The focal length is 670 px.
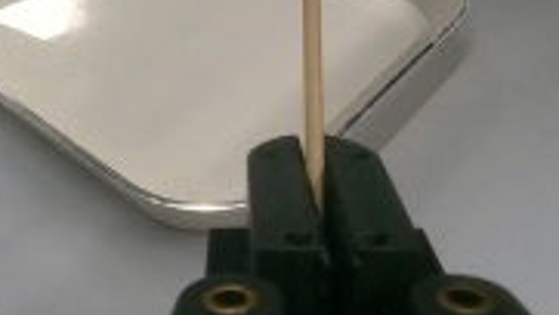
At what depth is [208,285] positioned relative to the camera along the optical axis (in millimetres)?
73

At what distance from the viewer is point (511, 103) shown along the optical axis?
0.224m

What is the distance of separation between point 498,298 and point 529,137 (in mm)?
154

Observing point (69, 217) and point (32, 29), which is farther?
point (32, 29)

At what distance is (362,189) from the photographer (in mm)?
90

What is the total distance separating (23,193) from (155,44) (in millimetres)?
70

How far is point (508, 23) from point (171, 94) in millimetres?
132

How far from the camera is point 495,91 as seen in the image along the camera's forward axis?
0.227 meters

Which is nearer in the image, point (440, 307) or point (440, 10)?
point (440, 307)

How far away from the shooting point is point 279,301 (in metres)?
0.070

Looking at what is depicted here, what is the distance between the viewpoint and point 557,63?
0.242 meters

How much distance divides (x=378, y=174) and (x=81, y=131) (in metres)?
0.119

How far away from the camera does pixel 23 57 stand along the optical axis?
0.208 m

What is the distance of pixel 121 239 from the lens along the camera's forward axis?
169 millimetres

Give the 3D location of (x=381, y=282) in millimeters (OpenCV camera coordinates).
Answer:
(11, 14, 76)

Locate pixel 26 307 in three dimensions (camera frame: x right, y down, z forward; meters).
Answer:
(-0.059, 0.035, 0.153)

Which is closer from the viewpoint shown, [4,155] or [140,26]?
[4,155]

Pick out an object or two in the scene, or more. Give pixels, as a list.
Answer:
- thin wooden skewer [313, 75]
